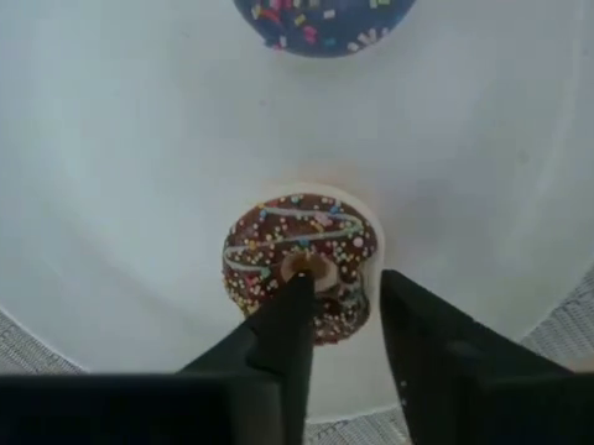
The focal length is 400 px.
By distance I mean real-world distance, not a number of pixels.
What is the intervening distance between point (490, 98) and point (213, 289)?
3.91 inches

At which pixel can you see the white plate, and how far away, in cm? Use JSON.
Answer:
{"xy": [108, 186], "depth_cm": 12.8}

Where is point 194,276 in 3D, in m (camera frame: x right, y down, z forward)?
(-0.033, 0.018, 0.134)

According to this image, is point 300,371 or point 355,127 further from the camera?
point 355,127

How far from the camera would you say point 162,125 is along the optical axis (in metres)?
0.119

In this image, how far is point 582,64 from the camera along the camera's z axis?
0.085 meters

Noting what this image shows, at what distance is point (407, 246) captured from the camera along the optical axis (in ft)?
0.370

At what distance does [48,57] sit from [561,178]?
14.0 centimetres

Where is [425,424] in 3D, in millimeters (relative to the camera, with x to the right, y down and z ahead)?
(26, 40, 79)

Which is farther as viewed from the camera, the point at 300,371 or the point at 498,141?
the point at 498,141

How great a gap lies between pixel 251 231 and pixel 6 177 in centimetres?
8.1

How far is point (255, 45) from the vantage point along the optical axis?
104mm

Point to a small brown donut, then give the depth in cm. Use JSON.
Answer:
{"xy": [298, 267], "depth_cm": 10.4}

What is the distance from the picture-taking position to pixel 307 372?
3.18 inches

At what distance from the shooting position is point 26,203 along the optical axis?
0.128 metres

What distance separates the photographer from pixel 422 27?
0.095m

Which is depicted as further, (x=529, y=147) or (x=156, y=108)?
(x=156, y=108)

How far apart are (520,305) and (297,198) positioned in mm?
70

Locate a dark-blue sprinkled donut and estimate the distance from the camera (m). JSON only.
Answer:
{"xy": [318, 19], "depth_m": 0.082}

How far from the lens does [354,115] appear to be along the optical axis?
10.6 centimetres
